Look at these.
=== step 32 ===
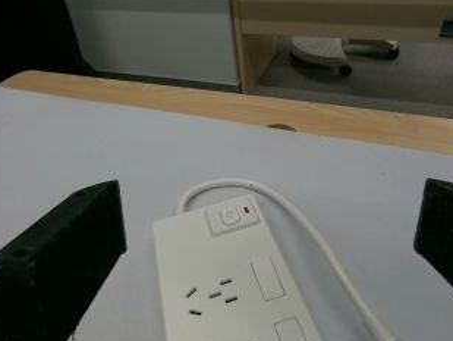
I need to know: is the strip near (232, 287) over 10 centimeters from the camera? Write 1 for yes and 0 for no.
1

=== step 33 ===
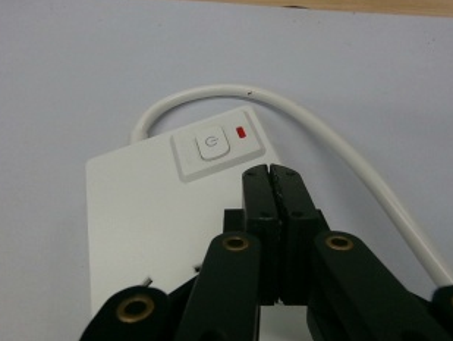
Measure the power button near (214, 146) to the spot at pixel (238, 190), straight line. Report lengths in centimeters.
About 2.5 centimeters

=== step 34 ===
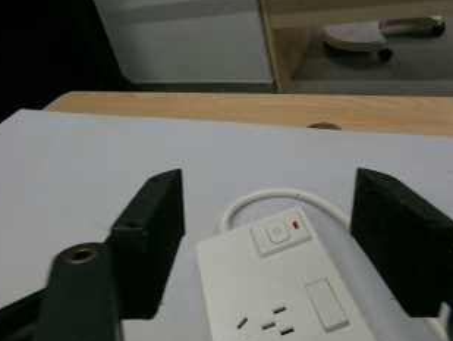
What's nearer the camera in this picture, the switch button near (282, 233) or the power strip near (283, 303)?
The power strip

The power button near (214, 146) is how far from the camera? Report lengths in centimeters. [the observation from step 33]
About 14.0 centimeters

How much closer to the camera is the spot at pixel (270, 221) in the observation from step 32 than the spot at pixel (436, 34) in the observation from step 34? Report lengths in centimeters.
129.5 centimeters

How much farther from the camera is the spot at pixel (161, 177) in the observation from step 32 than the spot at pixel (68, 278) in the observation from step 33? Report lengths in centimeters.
18.1 centimeters

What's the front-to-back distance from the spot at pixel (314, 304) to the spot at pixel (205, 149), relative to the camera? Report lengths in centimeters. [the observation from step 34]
About 18.0 centimeters

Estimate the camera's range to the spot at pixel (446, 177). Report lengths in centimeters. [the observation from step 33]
About 14.1 centimeters

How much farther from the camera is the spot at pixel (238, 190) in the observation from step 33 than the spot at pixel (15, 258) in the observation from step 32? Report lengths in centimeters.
6.8 centimeters

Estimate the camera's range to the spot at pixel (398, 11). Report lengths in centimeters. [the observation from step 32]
About 108.8 centimeters

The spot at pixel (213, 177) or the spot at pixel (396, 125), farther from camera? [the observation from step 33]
The spot at pixel (396, 125)

